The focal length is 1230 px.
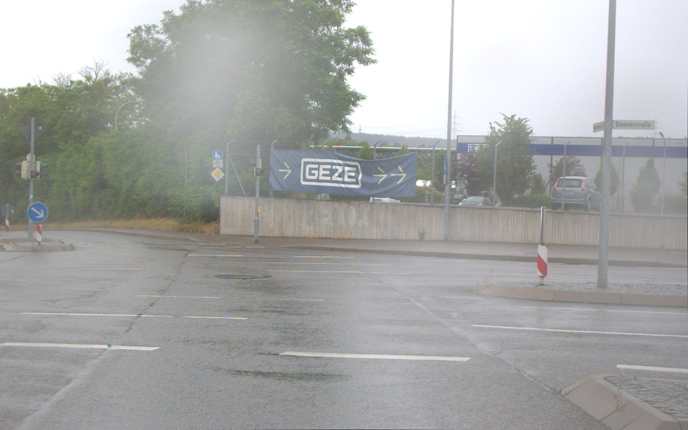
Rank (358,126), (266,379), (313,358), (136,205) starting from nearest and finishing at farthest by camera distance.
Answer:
(266,379), (313,358), (358,126), (136,205)

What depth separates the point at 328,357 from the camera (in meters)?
11.8

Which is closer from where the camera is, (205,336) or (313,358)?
(313,358)

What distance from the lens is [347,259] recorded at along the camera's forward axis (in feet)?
100

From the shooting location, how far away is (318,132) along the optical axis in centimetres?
5060

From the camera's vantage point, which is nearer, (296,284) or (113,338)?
(113,338)

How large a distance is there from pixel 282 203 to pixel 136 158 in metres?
30.4

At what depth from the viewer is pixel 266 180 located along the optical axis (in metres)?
49.0

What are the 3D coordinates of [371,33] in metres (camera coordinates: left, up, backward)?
(-1.24, 7.28, -50.65)

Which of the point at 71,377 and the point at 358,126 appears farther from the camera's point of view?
the point at 358,126

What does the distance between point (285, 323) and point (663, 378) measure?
536cm

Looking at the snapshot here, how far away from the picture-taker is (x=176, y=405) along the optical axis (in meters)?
8.94

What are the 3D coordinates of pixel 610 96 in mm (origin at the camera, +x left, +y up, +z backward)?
(-4311, 1828, -19715)

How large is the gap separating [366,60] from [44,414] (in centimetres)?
4365

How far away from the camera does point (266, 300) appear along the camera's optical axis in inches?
712

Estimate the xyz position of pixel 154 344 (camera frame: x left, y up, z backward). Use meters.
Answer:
(1.95, -1.39, -12.79)

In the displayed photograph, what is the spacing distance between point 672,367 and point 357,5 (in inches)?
1589

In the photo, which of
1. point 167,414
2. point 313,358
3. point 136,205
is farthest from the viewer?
point 136,205

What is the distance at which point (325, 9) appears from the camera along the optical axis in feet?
157

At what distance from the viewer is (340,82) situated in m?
47.5

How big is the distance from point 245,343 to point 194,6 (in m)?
46.1

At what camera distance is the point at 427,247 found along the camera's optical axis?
35.4 metres

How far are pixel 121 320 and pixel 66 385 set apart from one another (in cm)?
522
